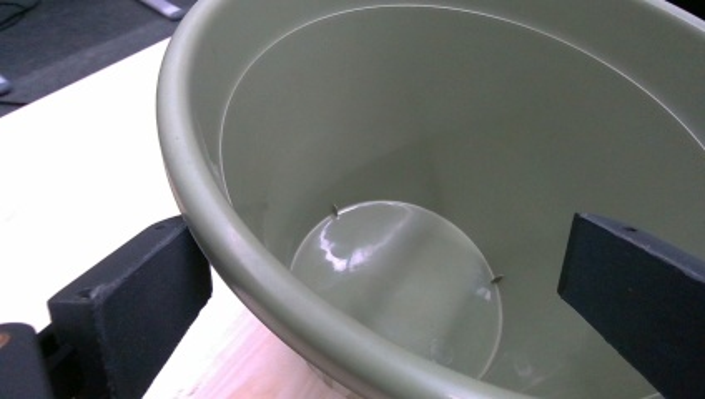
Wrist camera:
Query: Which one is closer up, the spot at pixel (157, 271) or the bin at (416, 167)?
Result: the spot at pixel (157, 271)
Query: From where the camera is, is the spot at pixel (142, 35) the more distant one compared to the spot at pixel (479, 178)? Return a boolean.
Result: true
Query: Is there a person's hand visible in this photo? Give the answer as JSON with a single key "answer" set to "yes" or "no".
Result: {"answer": "no"}
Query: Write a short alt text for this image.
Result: Robot gripper over an empty green container
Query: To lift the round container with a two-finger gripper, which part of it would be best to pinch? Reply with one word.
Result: Rim
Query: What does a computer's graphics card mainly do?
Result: Renders images for display
